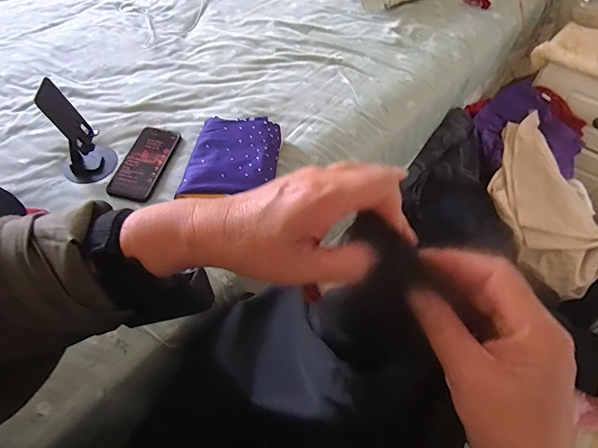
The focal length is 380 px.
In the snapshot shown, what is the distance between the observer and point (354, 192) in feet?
0.689

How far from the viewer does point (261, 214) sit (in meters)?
0.217

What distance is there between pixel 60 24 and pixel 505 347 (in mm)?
1201

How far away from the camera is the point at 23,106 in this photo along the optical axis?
0.741 meters

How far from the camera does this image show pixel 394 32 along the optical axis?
3.153 feet

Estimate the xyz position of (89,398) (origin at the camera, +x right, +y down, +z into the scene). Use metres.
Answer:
(-0.265, 0.221, 0.457)

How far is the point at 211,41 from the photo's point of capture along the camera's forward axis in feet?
3.041

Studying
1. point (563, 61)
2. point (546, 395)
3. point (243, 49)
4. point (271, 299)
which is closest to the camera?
point (546, 395)

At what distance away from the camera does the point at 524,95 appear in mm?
1086

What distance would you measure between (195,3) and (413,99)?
0.668 meters

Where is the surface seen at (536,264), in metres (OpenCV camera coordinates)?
(0.565, 0.097, 0.967)

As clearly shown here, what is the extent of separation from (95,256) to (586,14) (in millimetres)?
1326

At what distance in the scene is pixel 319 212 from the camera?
0.687 feet

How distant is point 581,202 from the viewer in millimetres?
961

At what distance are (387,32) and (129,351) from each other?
35.87 inches

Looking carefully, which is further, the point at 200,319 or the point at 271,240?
the point at 200,319

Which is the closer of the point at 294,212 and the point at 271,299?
the point at 294,212

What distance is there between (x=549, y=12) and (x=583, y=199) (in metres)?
0.664

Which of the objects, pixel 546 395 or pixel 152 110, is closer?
pixel 546 395

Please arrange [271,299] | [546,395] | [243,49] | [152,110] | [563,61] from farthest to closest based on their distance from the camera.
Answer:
[563,61] > [243,49] > [152,110] > [271,299] > [546,395]

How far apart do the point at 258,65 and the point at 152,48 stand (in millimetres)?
270

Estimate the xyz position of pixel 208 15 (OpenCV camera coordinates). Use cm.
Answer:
(-24.9, -56.7, 101.0)

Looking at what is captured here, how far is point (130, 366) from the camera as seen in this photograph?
48.6 centimetres
